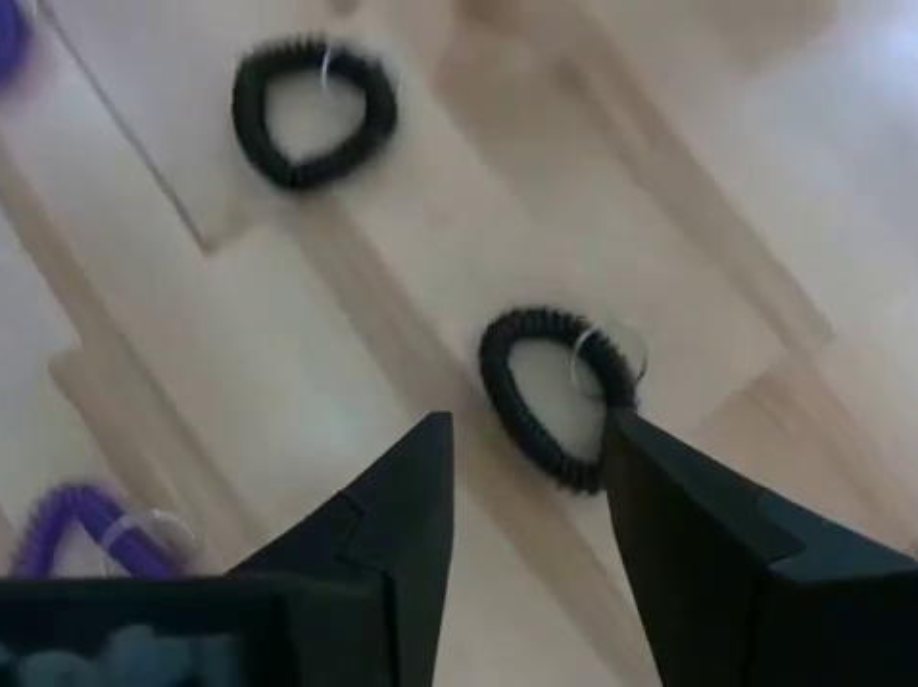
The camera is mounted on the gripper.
Which vertical edge of the picture, left or right, is furthest from the black spring keychain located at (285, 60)?

Right

Which way should the gripper drift, left or right, to steer clear of the black spring keychain?

Right

